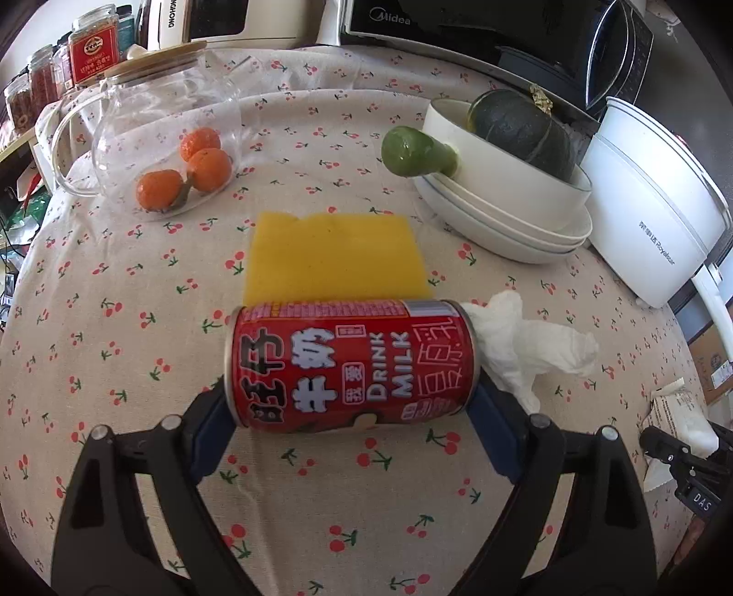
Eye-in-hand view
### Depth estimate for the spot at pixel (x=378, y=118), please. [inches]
Roughly 11.1 in from the viewpoint.

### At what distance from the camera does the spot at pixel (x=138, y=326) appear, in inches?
That's 4.8 in.

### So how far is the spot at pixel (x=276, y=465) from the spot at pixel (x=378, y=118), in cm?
Roughly 33.1 cm in a straight line.

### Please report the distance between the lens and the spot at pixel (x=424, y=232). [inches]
The camera is 7.6 in from the spot at pixel (x=424, y=232).

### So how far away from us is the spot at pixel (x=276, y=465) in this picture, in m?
Its depth is about 0.098 m.

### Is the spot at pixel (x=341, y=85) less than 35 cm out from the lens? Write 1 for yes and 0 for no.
1

